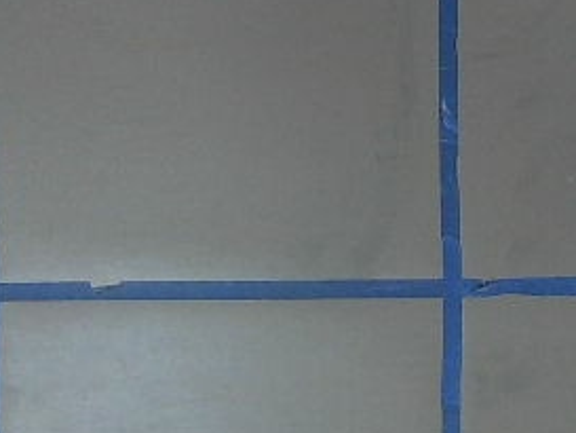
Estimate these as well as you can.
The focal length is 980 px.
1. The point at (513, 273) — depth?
Approximately 503mm.
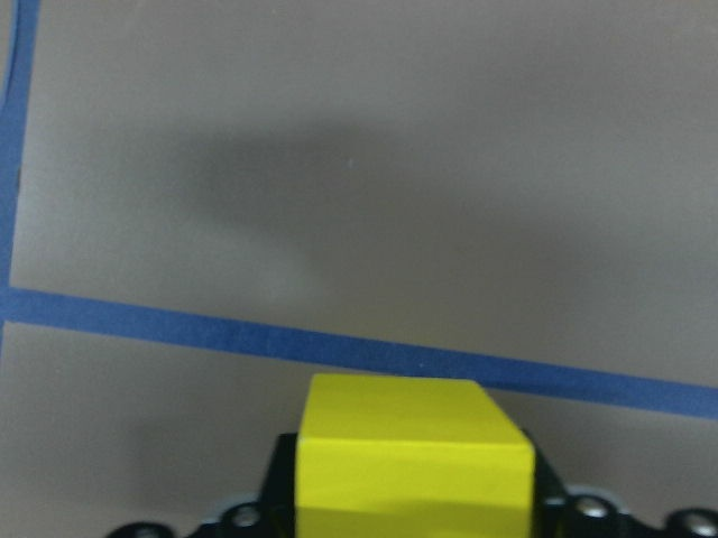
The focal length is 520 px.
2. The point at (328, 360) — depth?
Approximately 165mm.
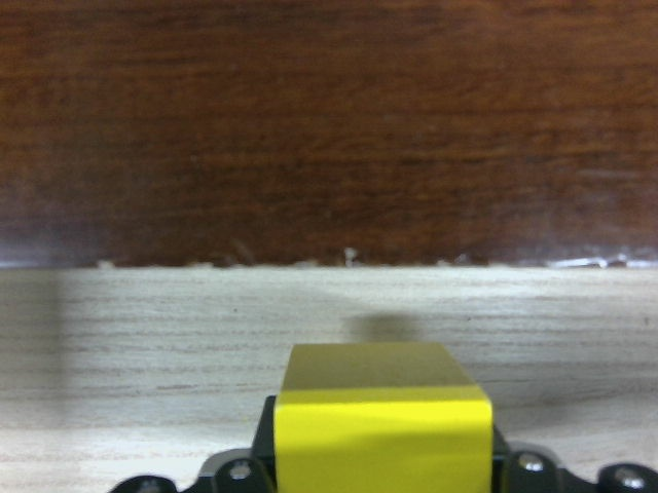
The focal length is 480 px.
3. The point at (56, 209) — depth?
Approximately 88mm.
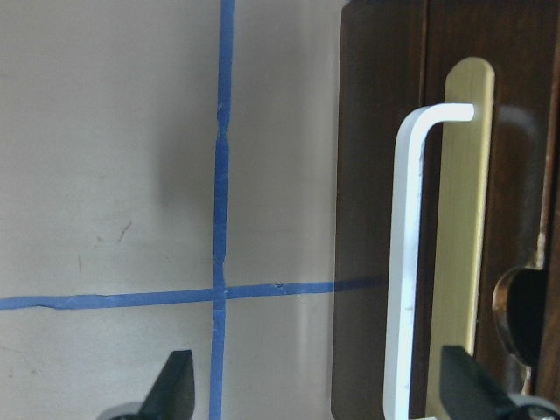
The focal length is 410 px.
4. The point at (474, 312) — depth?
Approximately 186mm.
